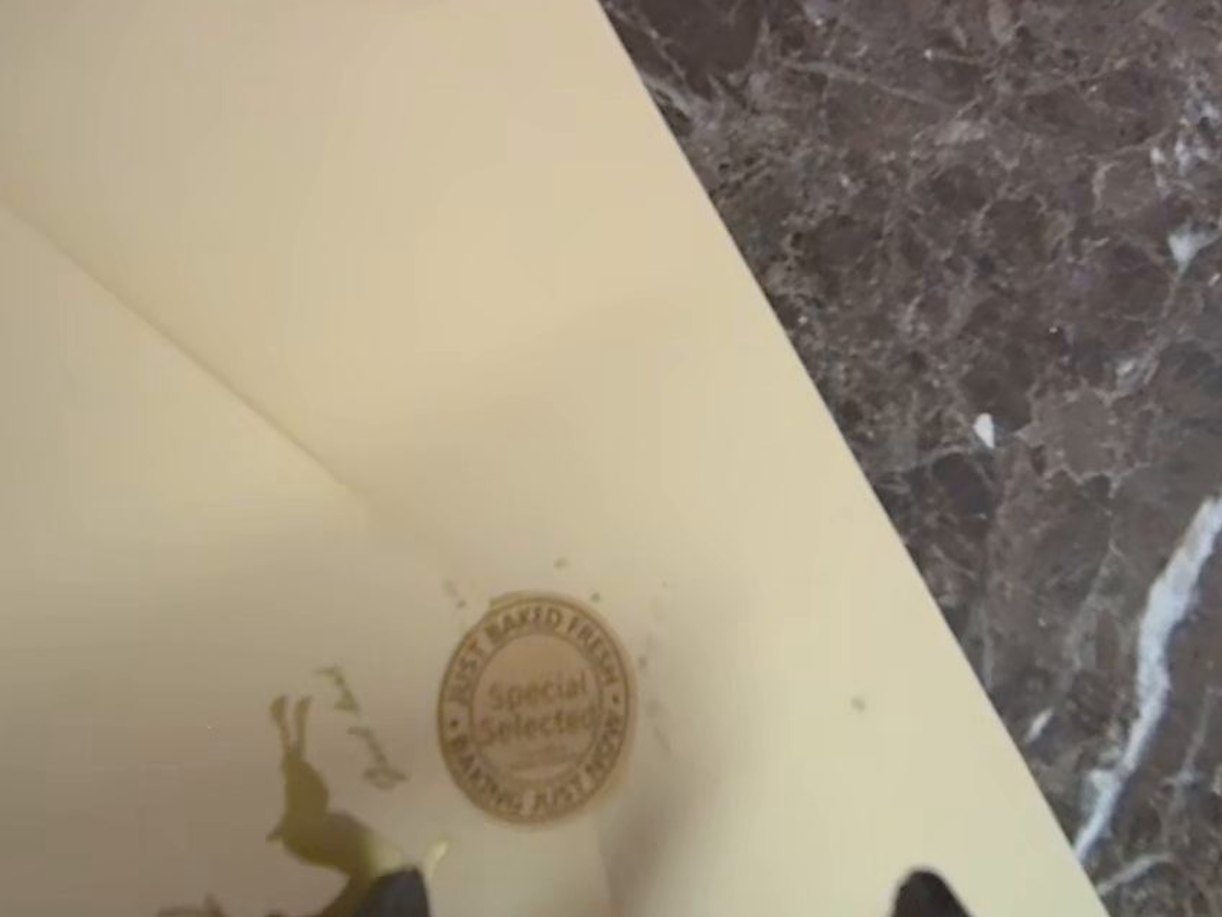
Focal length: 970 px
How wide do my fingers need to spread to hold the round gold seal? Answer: The round gold seal: about 2.4 centimetres.
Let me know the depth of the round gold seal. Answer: About 11.4 centimetres.
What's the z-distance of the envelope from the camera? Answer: 10.7 centimetres from the camera.
